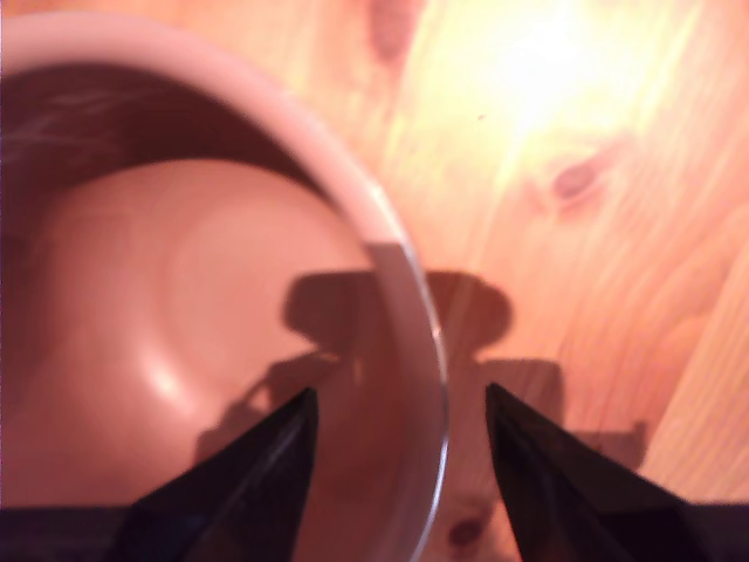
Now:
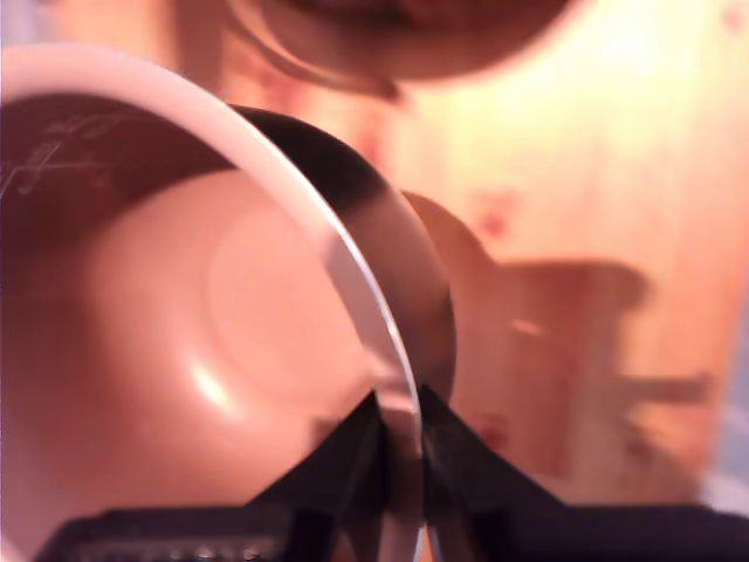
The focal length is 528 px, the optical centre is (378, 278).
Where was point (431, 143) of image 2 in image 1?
[542, 24]
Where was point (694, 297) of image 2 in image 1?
out of view
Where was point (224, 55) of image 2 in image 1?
out of view
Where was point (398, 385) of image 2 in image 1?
moved
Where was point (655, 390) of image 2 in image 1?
out of view
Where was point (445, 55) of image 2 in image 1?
out of view
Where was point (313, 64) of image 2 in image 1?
out of view
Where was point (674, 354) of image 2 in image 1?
out of view
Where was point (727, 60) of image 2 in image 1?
out of view
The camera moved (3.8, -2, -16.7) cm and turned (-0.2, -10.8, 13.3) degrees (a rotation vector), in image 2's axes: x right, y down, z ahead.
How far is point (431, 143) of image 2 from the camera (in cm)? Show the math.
In image 1: (542, 24)
Lens distortion: small
Corrected for the turn = (542, 24) rotated by (0.2, 10.8, -13.3) degrees = (588, -41)
Shift in y = -41 − 143 = -184 px
Pixels from centre = -41 − 278 = -319 px
Depth = (focal length × move down − pixels from centre × move ahead) / shift = (528 × (-2) − (-319) × (-16.7)) / (-184) = (-1056 − 5327.3) / (-184) = -6383.3 / (-184) = 34.7 cm
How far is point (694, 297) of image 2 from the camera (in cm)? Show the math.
In image 1: out of view, so can't triangulate
Depth by eye ≈ 32.4 cm
